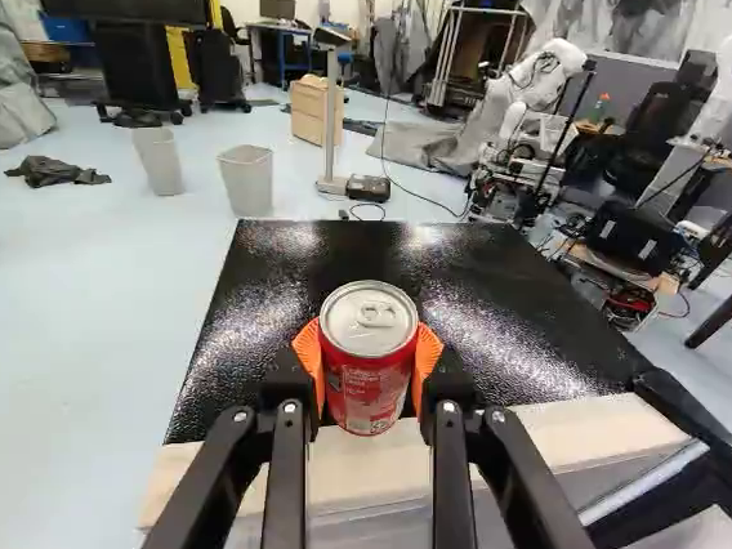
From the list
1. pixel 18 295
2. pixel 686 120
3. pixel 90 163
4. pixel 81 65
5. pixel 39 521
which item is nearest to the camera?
pixel 39 521

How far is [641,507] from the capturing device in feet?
0.97

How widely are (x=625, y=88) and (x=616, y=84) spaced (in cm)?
8.4

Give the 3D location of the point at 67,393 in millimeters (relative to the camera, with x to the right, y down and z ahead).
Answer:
(-993, 398, 1017)

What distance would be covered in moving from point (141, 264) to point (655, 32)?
5201 millimetres

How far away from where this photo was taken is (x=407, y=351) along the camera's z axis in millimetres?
171

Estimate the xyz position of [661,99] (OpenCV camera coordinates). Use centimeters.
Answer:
(171.3, -101.2, 173.3)

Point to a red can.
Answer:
(369, 379)

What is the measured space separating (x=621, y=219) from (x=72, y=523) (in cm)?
206.1

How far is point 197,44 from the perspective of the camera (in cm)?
388.6

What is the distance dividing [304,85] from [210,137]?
3.855 ft

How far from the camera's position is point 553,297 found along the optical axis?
1.314ft

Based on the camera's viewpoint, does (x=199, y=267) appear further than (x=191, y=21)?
No

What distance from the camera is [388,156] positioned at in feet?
10.93

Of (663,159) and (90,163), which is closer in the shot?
(663,159)

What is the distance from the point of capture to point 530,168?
6.740 feet

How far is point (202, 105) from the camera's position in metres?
4.29

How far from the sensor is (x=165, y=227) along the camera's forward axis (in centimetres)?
188.6
